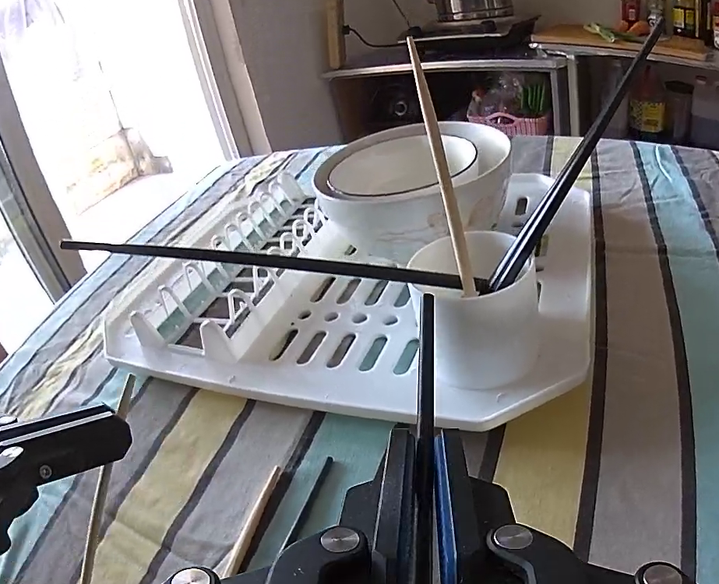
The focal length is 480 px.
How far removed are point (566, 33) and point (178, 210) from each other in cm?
105.3

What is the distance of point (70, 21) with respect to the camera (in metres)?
2.09

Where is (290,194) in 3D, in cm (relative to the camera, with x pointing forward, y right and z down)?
(51.1, -7.6, -10.6)

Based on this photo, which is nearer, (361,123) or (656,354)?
(656,354)

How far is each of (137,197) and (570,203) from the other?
10.992 ft

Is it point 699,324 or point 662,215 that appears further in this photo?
point 662,215

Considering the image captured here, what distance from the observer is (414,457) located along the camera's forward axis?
10.4 cm

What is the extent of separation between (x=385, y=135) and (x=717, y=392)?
335 mm

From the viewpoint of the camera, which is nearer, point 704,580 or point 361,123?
point 704,580

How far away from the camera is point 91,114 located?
8.775 feet

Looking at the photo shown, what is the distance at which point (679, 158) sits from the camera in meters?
0.44

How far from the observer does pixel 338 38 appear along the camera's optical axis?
132.3 centimetres

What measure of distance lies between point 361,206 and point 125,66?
285.2 cm

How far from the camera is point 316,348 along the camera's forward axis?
31.6 cm

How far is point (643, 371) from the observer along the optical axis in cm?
23.9

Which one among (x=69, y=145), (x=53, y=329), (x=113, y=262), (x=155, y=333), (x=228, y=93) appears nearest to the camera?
(x=155, y=333)

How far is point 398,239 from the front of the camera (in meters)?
0.32

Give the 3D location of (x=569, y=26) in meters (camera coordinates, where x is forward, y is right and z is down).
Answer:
(1.143, 0.578, -0.789)

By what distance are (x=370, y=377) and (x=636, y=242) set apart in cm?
24.0

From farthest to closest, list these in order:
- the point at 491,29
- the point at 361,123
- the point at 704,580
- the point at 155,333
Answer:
the point at 361,123, the point at 491,29, the point at 155,333, the point at 704,580

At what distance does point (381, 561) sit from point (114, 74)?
3.27 metres

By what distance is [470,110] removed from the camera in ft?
4.17

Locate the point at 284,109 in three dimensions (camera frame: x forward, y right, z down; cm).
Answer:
(132.4, -22.8, -53.3)
